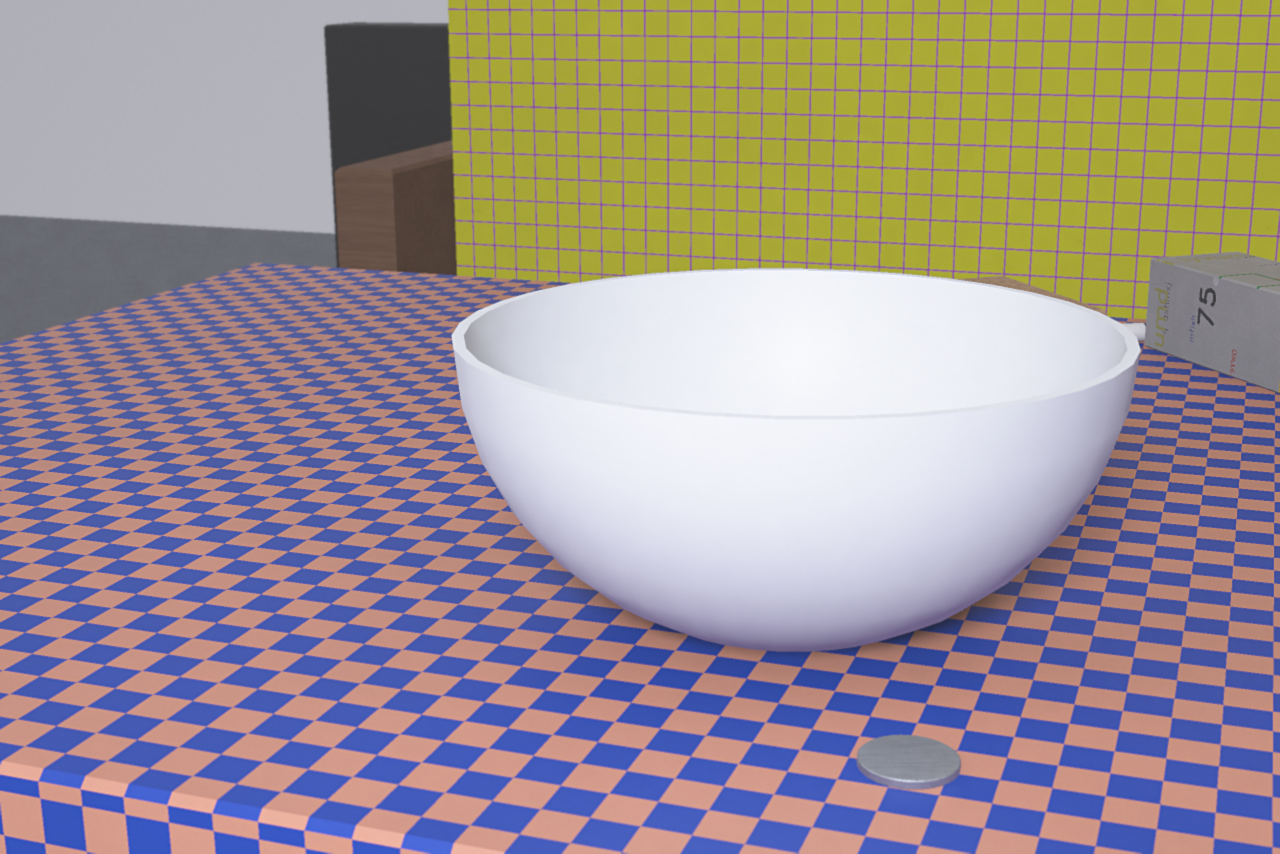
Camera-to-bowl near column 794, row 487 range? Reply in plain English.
Looks like 0.359 meters.

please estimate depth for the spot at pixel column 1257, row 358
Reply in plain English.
The spot at pixel column 1257, row 358 sits about 0.664 meters away.

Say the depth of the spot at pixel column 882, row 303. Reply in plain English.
It's roughly 0.509 meters from the lens.

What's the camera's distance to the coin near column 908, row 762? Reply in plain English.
Somewhere near 0.358 meters.

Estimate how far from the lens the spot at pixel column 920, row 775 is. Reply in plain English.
I'd say 0.352 meters.

